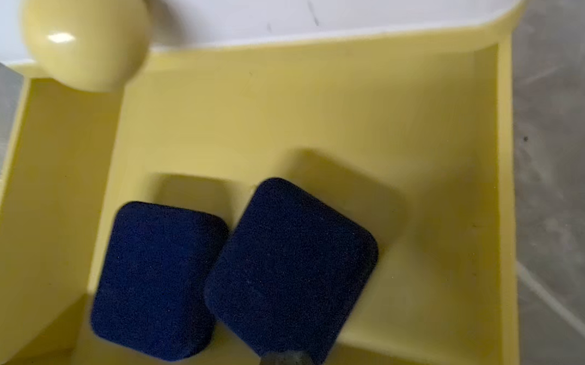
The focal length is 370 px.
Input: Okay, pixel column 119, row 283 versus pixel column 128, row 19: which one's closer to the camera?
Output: It's pixel column 128, row 19.
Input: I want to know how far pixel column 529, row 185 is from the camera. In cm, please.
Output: Its depth is about 14.7 centimeters.
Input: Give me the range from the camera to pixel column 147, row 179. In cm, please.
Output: Pixel column 147, row 179 sits about 20.0 centimeters away.
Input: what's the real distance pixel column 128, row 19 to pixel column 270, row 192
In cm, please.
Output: That's roughly 8.4 centimeters.
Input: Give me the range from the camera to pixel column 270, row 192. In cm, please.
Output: Depth: 15.0 centimeters.
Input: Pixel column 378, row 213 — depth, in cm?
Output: The camera is 15.8 centimeters from pixel column 378, row 213.
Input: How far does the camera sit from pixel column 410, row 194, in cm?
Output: 15.5 centimeters or so.
